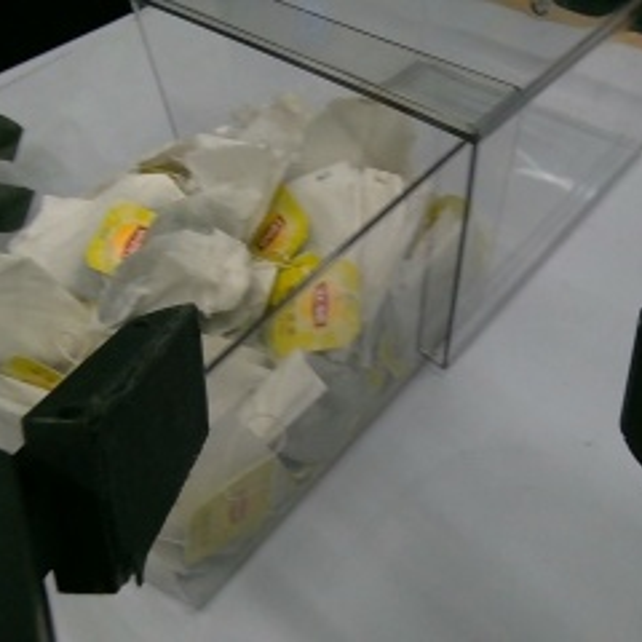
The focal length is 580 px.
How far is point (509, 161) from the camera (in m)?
0.176
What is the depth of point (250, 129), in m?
0.223
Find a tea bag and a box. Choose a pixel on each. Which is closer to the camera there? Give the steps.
Tea bag: at (1, 314), depth ~ 17.2 cm
Box: at (316, 167), depth ~ 19.7 cm
Comparison: 17.2 < 19.7
Closer to the camera: tea bag
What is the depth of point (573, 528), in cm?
19.5
